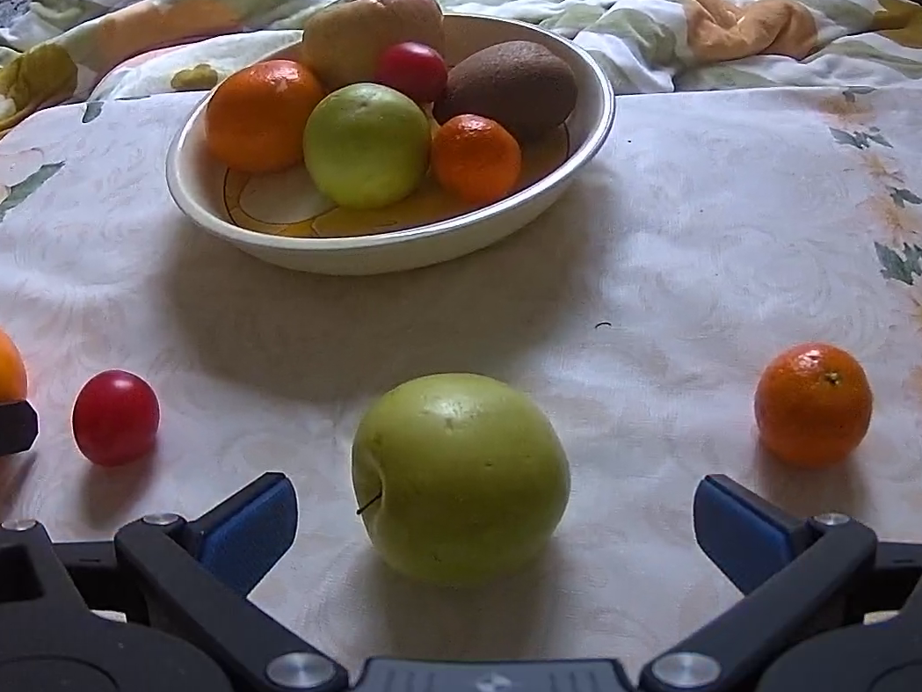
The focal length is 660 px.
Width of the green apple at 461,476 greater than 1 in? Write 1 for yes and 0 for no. 1
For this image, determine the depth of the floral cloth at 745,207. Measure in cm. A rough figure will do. The floral cloth at 745,207 sits about 26 cm away.
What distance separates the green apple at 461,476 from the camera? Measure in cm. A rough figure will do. Roughly 14 cm.
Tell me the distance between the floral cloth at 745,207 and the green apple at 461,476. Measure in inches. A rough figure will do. Best guess: 7 in.
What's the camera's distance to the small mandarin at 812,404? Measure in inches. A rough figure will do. Somewhere near 7 in.
